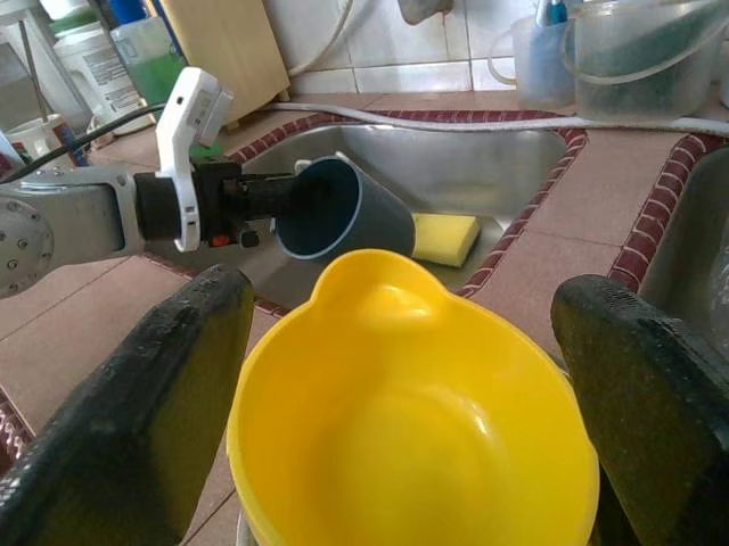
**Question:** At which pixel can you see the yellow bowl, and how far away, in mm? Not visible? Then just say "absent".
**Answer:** (410, 456), 169 mm

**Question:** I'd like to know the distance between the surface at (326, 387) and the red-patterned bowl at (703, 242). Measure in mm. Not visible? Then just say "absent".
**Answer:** absent

